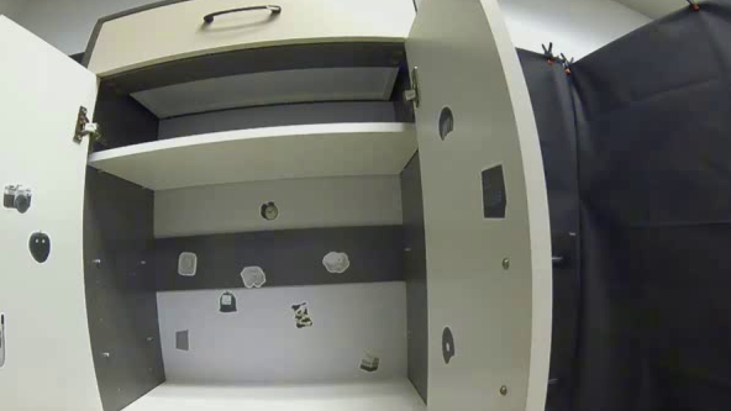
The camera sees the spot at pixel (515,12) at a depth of 1174 mm.
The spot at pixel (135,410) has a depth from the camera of 481 mm.
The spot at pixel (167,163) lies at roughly 582 mm from the camera.
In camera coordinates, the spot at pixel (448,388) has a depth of 357 mm.
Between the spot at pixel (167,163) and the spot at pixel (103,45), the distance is 282 mm.
